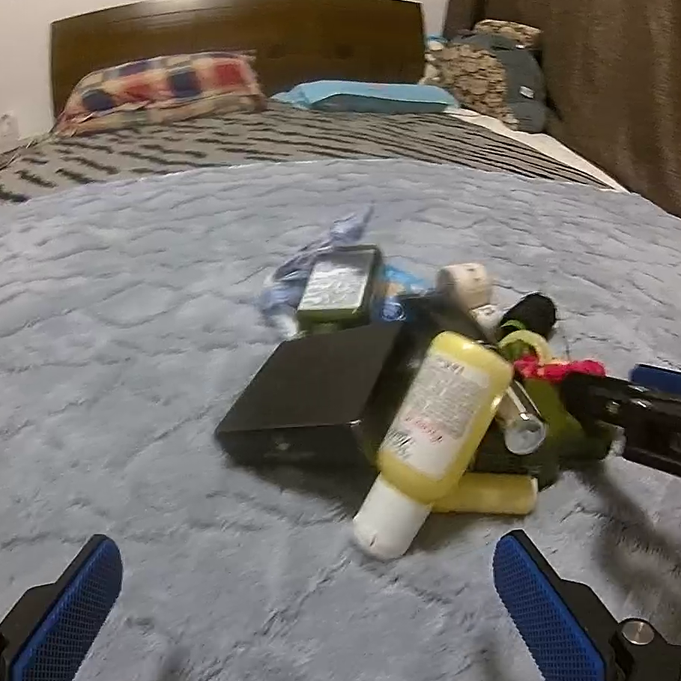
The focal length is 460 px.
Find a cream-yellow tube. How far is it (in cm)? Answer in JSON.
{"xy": [453, 396], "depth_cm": 14.5}
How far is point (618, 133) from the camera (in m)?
0.846
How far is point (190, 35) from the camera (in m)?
1.261
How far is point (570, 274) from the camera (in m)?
0.354
